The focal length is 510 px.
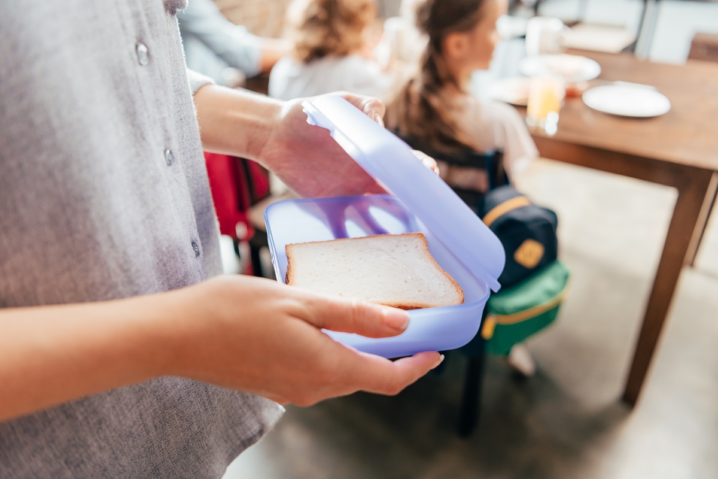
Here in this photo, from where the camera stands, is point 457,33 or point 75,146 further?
point 457,33

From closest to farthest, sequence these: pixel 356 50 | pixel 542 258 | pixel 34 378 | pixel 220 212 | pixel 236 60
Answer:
pixel 34 378 → pixel 542 258 → pixel 220 212 → pixel 356 50 → pixel 236 60

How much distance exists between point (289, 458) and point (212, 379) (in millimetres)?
1221

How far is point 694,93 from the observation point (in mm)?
1804

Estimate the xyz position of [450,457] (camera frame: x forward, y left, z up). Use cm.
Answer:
(151, -27, -65)

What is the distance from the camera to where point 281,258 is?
28.0 inches

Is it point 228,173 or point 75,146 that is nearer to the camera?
point 75,146

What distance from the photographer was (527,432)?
5.17ft

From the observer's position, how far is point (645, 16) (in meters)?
3.86

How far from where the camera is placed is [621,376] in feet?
5.79

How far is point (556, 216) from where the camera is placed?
4.43 ft

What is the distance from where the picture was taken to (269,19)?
136 inches

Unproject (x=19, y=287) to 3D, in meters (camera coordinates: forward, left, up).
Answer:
(0.42, 0.28, -0.04)

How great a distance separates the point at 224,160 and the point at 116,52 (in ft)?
3.77

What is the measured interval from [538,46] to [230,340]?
196cm

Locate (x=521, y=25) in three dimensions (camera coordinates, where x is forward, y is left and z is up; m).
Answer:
(2.53, -0.81, 1.07)

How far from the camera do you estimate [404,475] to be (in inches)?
57.3

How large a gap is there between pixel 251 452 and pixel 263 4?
9.37 feet

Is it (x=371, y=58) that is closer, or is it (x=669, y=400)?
(x=669, y=400)

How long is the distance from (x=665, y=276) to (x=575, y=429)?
541mm

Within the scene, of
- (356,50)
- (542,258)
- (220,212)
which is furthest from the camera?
(356,50)

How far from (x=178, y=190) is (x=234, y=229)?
1225 mm

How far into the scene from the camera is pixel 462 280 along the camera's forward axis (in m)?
0.70
